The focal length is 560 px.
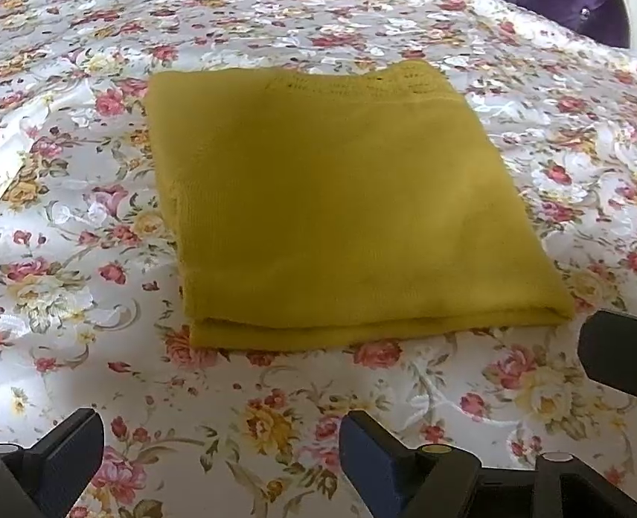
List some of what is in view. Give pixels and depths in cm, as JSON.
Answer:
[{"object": "folded yellow cloth", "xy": [341, 199], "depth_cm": 28.9}]

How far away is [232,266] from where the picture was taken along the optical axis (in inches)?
9.63

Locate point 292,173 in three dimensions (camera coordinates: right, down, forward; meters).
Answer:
(-0.014, -0.046, 0.297)

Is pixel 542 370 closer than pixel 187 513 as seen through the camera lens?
No

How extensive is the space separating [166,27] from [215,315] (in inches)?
14.19

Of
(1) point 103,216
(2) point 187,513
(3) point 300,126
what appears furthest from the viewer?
(3) point 300,126

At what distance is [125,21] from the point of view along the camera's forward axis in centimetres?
48.6

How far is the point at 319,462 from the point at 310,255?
0.314 feet

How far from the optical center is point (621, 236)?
1.068 ft

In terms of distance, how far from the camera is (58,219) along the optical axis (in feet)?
0.940

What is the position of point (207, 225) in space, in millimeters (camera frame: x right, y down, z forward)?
(-52, -16, 259)

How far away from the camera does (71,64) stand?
418mm

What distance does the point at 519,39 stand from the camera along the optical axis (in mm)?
612

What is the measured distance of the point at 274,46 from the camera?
0.470 m

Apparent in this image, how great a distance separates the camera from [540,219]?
327 millimetres

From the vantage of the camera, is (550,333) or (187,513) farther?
(550,333)

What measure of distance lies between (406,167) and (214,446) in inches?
7.40

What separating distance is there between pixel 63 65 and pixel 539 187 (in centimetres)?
38.5
